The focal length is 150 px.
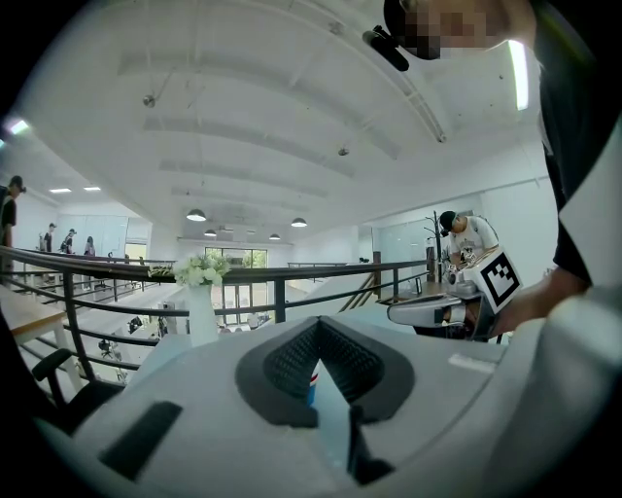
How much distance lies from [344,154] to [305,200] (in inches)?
138.86

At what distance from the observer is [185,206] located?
452.4 centimetres

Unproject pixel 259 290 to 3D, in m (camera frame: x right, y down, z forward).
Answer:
(-3.018, 2.251, 7.264)

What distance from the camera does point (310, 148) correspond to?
3177mm

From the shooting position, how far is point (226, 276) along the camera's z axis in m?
0.686

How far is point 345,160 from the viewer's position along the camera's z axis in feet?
11.728

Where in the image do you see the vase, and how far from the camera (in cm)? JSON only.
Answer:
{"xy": [201, 314], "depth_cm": 35.7}

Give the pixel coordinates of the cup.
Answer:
(312, 386)

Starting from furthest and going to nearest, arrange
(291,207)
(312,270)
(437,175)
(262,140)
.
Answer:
(291,207), (262,140), (437,175), (312,270)

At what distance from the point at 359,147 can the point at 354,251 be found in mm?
2971

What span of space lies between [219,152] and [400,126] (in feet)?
13.755

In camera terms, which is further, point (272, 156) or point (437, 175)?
point (272, 156)

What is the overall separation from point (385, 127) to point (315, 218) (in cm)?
423.8

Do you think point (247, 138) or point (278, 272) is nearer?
point (278, 272)

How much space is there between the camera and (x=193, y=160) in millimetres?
2913

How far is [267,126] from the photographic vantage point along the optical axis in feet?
8.046

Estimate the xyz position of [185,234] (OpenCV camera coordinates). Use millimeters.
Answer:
(-5532, -532, 4981)

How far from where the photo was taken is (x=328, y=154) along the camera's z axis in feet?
11.139

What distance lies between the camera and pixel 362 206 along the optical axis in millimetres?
4191
